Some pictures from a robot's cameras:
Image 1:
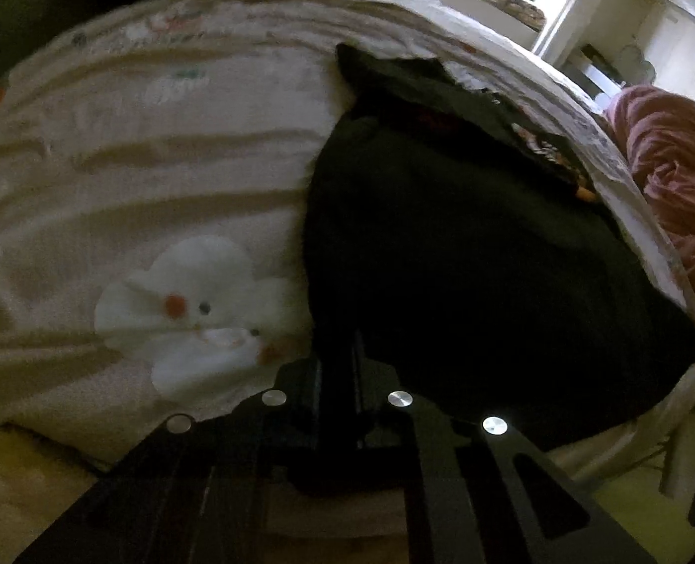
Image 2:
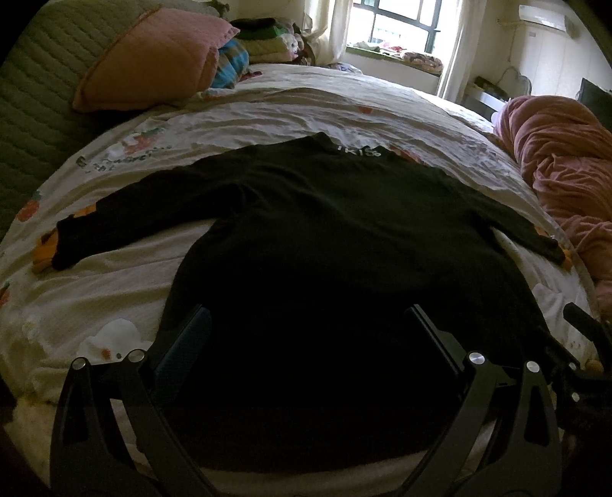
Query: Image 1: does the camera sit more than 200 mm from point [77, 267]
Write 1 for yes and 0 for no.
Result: 0
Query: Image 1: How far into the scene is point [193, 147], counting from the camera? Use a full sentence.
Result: The camera sees point [193, 147] at a depth of 155 mm.
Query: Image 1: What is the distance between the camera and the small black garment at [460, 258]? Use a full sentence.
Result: The small black garment at [460, 258] is at a depth of 155 mm.
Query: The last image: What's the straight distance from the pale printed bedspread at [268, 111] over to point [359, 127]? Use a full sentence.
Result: The distance separating the pale printed bedspread at [268, 111] and point [359, 127] is roughly 231 mm.
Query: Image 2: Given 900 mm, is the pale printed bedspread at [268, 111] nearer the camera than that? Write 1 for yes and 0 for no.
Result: 1
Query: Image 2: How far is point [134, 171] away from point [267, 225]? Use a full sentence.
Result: distance from point [134, 171] to point [267, 225] is roughly 274 mm
